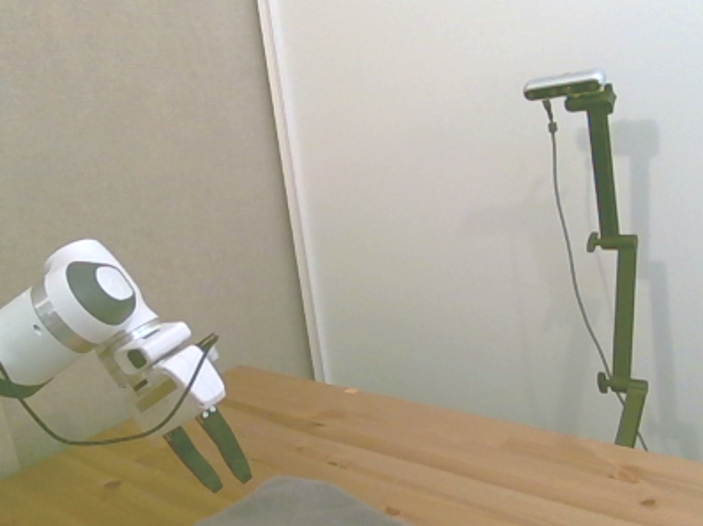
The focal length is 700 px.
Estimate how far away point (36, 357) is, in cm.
74.1
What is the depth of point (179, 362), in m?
0.789
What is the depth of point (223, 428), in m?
0.828
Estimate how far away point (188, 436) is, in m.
0.903
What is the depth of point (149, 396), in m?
0.872
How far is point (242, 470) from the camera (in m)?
0.833
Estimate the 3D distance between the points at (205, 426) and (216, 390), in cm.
5.5
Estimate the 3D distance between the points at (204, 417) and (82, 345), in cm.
16.1
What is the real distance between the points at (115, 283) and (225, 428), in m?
0.211
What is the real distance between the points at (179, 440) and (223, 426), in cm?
10.0
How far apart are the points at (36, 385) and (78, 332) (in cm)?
8.9
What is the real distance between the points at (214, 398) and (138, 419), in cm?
18.3
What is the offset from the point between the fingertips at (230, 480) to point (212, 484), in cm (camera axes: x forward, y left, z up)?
2.8, 2.7, -1.2
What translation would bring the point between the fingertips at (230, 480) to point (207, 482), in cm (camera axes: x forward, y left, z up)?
2.5, 3.3, -0.9
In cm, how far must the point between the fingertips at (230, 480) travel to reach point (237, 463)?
5.4
